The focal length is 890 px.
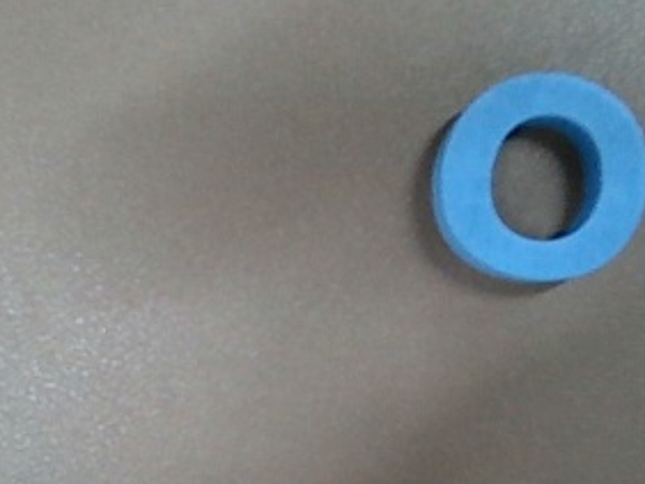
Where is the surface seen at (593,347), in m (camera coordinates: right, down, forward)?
(0.045, 0.018, 0.149)

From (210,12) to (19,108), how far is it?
0.03m

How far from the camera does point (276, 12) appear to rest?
0.15m

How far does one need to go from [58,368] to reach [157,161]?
38mm

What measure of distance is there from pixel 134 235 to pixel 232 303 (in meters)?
0.02

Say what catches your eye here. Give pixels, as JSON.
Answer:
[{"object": "blue ring letter", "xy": [540, 180]}]

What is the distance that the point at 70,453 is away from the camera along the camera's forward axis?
5.70 inches

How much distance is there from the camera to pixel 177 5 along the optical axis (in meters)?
0.15

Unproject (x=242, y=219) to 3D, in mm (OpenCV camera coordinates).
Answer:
(-13, -3, 147)

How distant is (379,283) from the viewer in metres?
0.15

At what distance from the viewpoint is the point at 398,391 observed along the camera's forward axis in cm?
14.7

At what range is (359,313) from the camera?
147 millimetres

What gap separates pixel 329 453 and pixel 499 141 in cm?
5.7

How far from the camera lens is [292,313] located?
5.78 inches

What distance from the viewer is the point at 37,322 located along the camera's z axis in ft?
0.48
